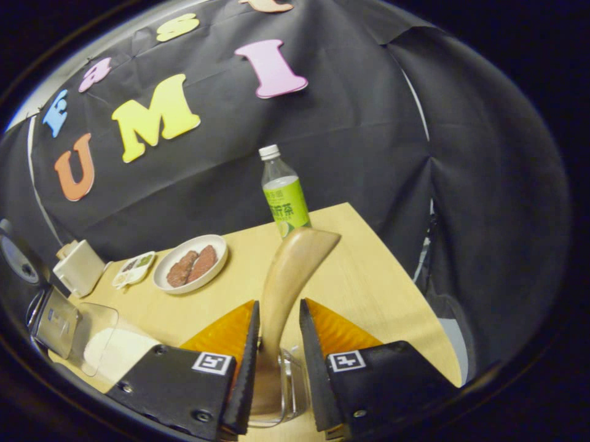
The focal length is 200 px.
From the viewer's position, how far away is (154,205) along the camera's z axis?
0.592 metres

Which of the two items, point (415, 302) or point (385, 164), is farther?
point (385, 164)

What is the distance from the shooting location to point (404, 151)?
55.7 centimetres

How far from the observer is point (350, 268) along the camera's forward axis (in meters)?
0.285

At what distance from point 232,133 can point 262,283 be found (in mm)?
502

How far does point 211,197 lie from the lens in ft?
2.021

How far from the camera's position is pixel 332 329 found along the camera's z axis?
9.8 centimetres

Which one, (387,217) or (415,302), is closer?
(415,302)

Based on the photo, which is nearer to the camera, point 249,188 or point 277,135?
point 277,135

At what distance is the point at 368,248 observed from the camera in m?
0.315

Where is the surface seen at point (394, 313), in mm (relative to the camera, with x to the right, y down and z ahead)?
(121, 121, 187)

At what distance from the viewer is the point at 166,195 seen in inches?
23.15

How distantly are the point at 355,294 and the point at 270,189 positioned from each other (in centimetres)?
21.5

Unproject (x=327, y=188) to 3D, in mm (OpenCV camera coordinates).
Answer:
(107, -119, 619)

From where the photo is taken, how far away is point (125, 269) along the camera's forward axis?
1.416 feet

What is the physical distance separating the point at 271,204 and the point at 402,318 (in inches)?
10.51

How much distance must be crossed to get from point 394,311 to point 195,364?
218 millimetres
